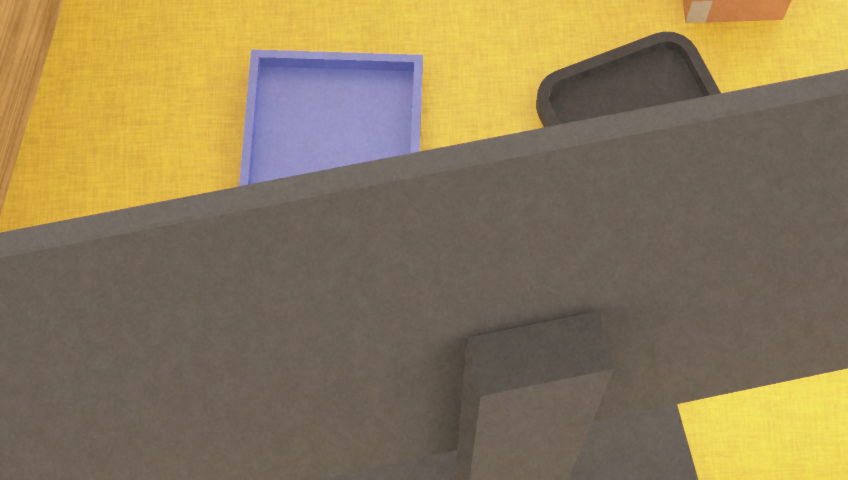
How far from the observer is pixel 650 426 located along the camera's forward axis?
0.863 meters

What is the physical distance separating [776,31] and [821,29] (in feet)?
0.097

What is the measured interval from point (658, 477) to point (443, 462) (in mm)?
124

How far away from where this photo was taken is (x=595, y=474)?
33.58 inches

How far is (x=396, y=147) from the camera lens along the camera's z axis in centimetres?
93.6

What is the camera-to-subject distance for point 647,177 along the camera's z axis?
484 mm

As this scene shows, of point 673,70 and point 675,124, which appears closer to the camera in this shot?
point 675,124

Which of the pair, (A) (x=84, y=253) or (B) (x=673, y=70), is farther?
(B) (x=673, y=70)

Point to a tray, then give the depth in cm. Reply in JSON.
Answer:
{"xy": [328, 111], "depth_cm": 94.5}

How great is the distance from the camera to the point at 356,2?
3.209ft

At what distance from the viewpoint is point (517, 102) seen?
3.120 ft

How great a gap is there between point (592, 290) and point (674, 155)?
12.1cm

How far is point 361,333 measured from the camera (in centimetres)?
57.1

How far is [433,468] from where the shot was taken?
2.803 feet

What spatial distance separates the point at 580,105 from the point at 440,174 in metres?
0.514

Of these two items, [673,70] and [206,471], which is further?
[673,70]

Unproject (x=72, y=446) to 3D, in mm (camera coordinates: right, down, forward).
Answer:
(-149, 88, 631)

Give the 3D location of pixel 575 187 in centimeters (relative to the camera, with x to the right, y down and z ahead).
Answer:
(4.9, -1.7, 47.9)
